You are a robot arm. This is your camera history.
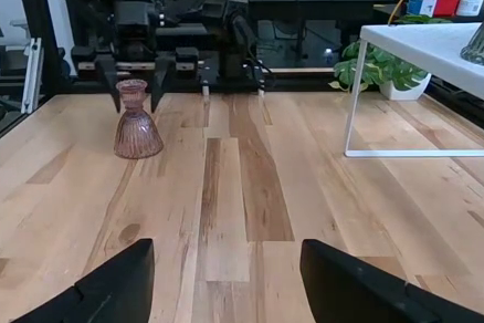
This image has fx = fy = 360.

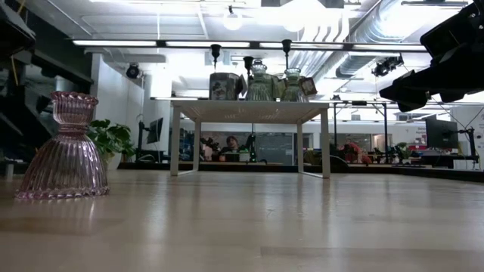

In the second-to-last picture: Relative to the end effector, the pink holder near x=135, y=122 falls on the left.
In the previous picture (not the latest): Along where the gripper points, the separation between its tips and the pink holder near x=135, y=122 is 37.6 centimetres.
